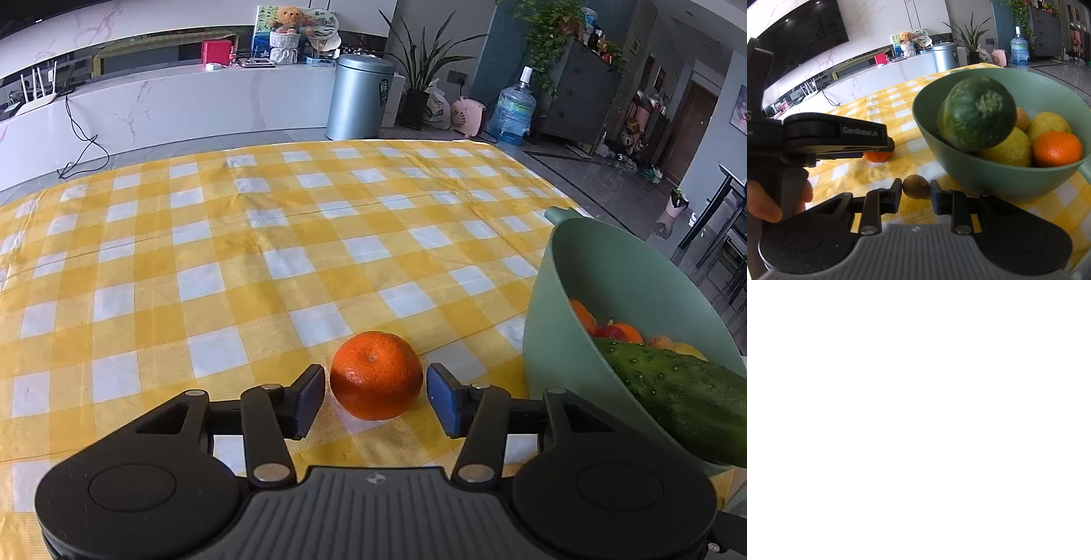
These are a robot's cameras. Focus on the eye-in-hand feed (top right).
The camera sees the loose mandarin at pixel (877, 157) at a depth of 8.2 in.
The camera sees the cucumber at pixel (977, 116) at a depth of 2.0 in.
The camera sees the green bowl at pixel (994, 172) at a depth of 3.2 in.
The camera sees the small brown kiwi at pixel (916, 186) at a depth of 5.1 in.
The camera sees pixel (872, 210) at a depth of 2.8 in.
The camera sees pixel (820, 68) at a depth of 57.0 in.
